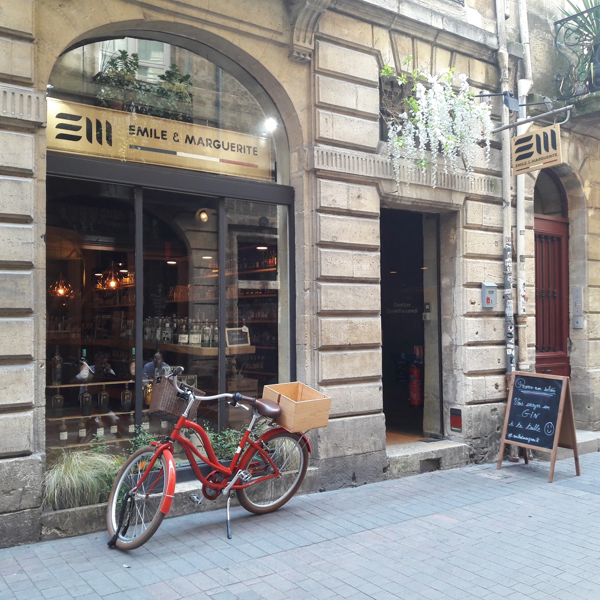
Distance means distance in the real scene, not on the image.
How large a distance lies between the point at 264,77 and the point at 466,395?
506 cm

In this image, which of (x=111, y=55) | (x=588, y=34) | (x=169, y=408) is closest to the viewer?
(x=169, y=408)

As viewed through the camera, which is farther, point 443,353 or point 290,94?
point 443,353

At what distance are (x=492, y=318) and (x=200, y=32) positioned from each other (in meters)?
5.56

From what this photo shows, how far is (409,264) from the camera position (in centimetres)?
1124

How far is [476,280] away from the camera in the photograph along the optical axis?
9.00m

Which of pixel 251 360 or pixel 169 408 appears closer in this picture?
pixel 169 408

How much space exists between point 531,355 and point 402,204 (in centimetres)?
327

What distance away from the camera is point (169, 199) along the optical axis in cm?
693

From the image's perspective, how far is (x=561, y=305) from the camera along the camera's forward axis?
432 inches

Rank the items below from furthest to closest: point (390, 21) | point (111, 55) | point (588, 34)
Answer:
point (588, 34), point (390, 21), point (111, 55)

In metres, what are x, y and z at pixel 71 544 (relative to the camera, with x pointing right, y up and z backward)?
(-1.97, -2.11, -5.37)

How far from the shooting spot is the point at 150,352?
6840mm

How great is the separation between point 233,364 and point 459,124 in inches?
174

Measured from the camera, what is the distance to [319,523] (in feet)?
20.0

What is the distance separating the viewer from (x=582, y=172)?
10.9 metres

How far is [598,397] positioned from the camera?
10.9 m

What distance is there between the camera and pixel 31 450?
216 inches

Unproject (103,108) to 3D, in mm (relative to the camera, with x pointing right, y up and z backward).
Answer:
(-2059, 2006, -6535)

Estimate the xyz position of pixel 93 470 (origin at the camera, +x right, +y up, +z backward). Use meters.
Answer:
(-1.93, -1.60, -5.82)

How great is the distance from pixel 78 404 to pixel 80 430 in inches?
11.7

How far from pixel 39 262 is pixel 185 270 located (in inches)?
79.1

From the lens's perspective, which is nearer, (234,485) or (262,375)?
(234,485)
